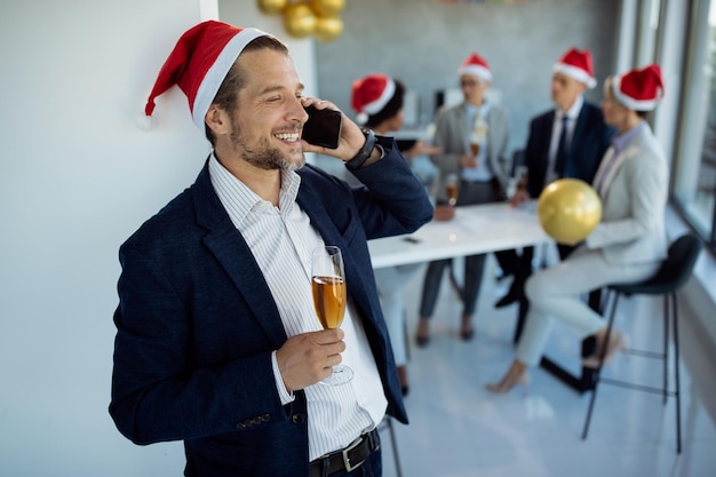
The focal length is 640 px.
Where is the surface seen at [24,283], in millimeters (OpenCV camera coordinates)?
(-925, 124, 1784)

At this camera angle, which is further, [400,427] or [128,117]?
[400,427]

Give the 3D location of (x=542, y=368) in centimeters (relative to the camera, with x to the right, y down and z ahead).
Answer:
(110, 77, 381)

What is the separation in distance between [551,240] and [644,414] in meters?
1.04

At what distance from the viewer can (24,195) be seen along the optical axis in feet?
5.67

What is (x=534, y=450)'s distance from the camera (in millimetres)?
3062

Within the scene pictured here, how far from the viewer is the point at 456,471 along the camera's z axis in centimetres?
293

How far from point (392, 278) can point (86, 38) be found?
2100 mm

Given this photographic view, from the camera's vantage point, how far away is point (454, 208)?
3.79m

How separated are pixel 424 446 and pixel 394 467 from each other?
0.22 meters

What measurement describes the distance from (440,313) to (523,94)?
5.24 meters

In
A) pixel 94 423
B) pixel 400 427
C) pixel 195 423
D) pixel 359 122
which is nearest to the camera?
pixel 195 423

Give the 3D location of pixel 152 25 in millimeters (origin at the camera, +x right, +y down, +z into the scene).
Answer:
(-532, -551, 1667)

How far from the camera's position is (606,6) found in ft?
28.3

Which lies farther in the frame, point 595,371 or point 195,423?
point 595,371

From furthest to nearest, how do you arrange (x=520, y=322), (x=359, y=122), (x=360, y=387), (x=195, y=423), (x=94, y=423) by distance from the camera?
1. (x=359, y=122)
2. (x=520, y=322)
3. (x=94, y=423)
4. (x=360, y=387)
5. (x=195, y=423)

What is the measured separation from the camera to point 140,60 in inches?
66.1

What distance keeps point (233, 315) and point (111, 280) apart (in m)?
0.61

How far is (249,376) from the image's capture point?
4.34 feet

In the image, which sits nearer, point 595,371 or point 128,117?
point 128,117

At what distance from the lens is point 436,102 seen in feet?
27.7

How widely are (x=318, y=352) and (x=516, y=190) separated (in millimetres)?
2881

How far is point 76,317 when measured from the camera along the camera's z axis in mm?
1836
